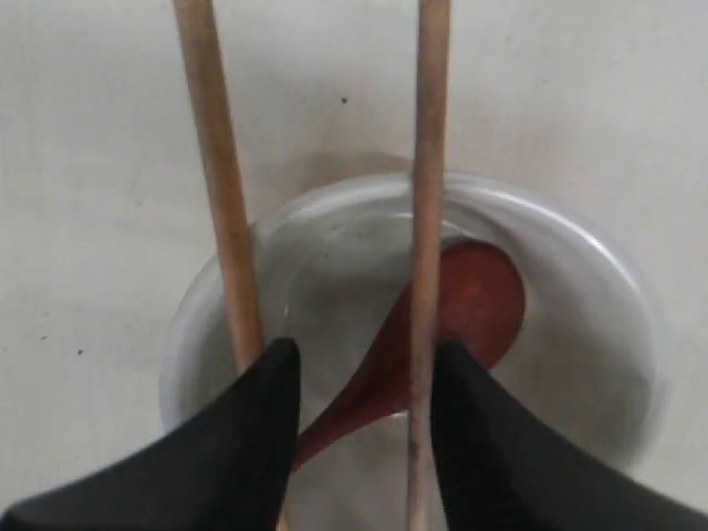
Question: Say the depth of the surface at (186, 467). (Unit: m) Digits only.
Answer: 0.070

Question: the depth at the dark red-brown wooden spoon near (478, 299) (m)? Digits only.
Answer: 0.151

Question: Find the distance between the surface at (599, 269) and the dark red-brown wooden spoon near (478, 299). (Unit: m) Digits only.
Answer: 0.034

